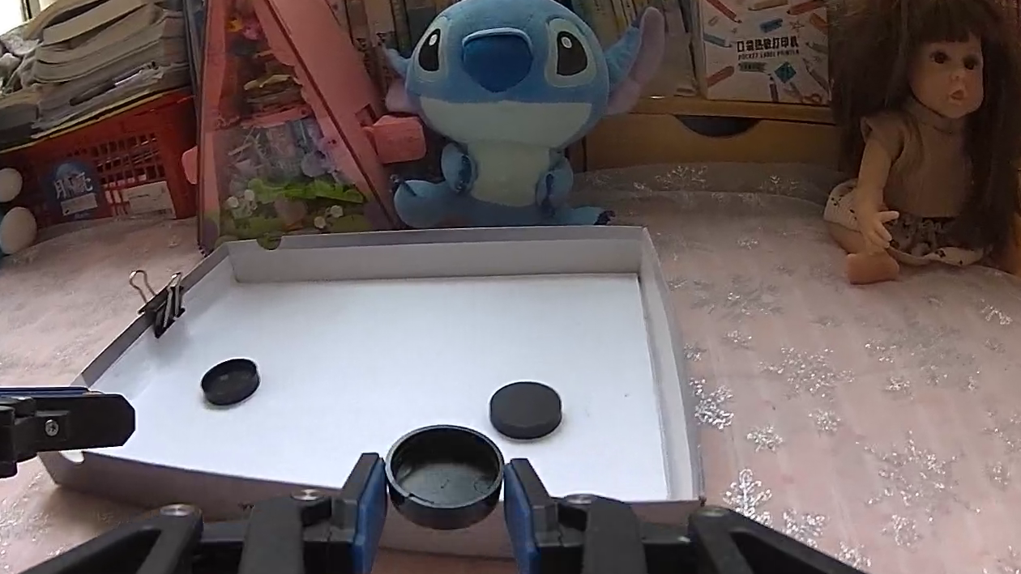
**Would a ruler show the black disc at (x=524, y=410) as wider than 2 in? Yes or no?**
No.

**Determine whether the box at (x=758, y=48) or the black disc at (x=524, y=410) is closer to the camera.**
The black disc.

